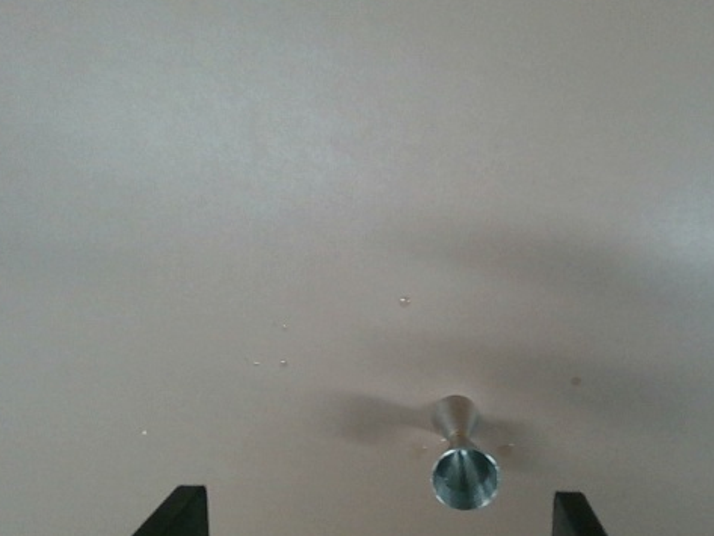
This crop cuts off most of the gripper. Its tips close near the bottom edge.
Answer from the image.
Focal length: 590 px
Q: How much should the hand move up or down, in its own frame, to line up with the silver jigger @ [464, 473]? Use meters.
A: 0.088 meters down
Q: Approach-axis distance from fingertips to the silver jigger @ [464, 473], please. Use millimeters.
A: ~253 millimeters
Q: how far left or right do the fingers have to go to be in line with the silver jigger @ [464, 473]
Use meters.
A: 0.044 meters to the right
